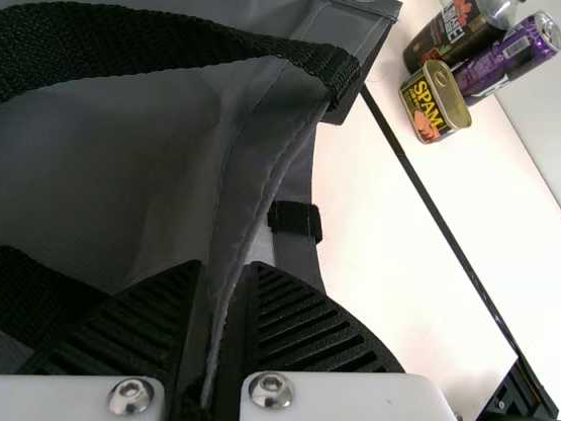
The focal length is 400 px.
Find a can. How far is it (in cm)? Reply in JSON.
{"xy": [431, 96], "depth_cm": 46.4}
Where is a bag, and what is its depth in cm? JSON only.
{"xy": [116, 146], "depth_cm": 21.1}
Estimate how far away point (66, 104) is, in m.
0.200
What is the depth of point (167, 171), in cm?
22.0
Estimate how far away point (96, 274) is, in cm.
19.5
